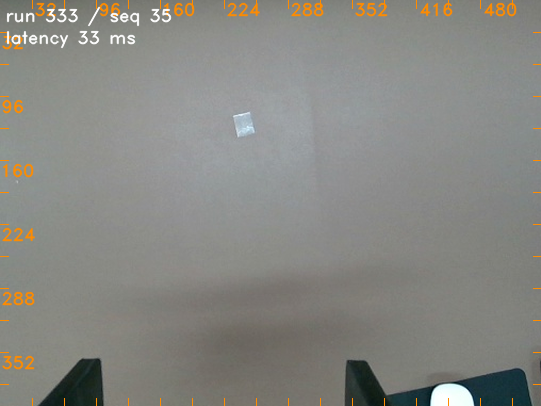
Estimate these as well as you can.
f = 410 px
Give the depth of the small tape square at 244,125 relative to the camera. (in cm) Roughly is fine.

56 cm

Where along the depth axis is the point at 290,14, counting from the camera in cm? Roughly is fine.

55 cm

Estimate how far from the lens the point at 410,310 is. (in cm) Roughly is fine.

57 cm

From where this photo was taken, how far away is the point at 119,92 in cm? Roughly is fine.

56 cm

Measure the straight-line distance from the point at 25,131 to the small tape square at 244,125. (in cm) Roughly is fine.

31 cm

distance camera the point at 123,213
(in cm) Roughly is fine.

56 cm

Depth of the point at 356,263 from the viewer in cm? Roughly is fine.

56 cm

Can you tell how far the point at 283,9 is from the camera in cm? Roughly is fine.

55 cm

